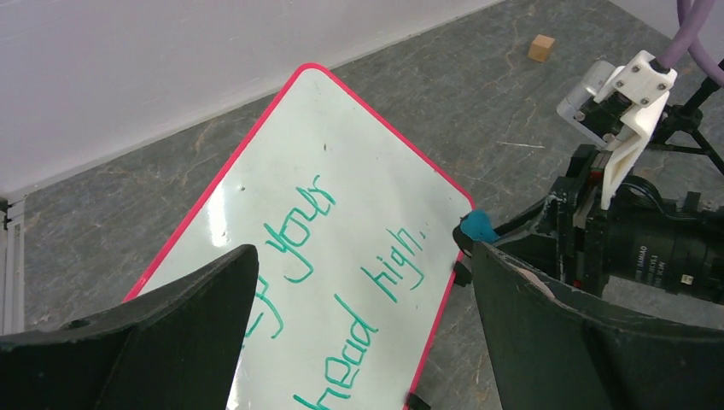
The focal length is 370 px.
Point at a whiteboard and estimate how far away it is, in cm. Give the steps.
Position in the image: (328, 194)
Edges: (208, 187), (426, 352)
Span in pixels = √((426 − 208)² + (352 − 187)²) = 273 px
True span ≈ 27.6 cm
Depth = focal length × true span ÷ span in pixels = 370 × 27.6 ÷ 273 = 37.4 cm
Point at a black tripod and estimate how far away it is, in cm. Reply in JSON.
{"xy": [682, 117], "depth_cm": 46.8}
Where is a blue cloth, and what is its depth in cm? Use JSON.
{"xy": [475, 226], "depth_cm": 32.6}
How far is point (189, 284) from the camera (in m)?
0.099
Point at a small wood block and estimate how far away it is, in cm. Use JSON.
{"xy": [541, 44], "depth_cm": 62.3}
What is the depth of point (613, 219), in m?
0.229
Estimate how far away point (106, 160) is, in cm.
61.5
